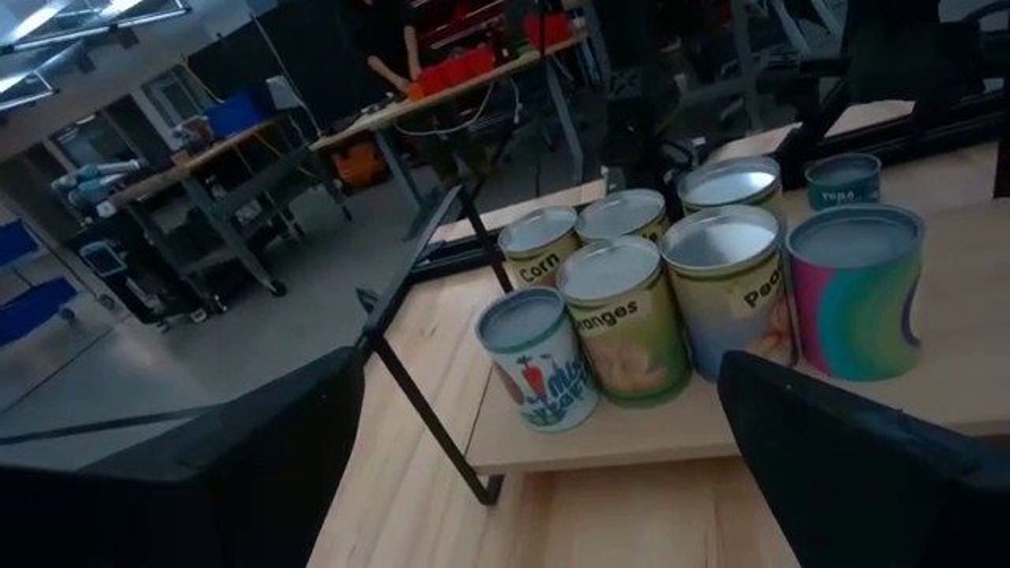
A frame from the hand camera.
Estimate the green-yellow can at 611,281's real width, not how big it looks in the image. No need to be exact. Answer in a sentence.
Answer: The real-world width of the green-yellow can at 611,281 is close to 6 cm.
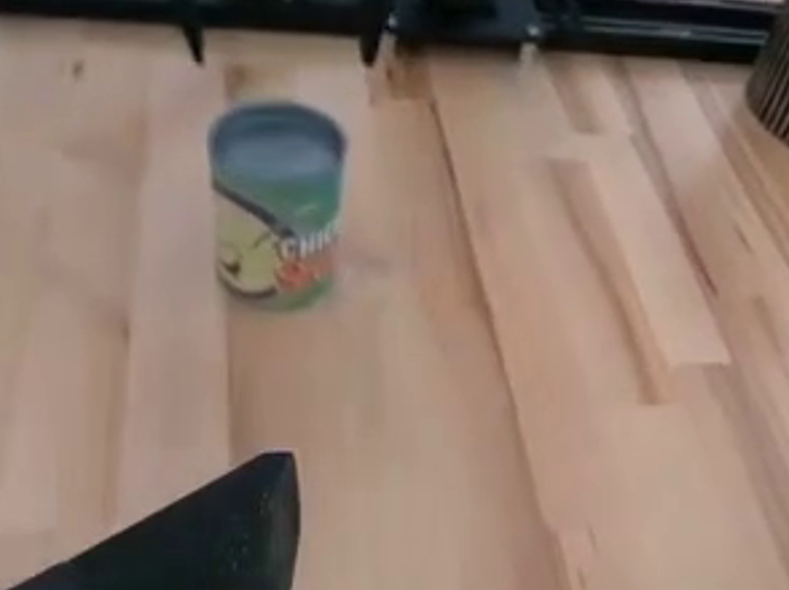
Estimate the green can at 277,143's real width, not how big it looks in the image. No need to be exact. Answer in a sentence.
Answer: The real-world width of the green can at 277,143 is close to 6 cm.
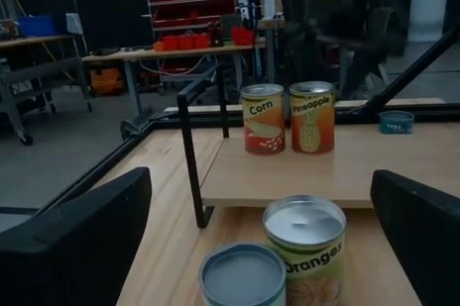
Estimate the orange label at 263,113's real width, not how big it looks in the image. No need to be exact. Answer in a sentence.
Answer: The real-world width of the orange label at 263,113 is close to 6 cm.
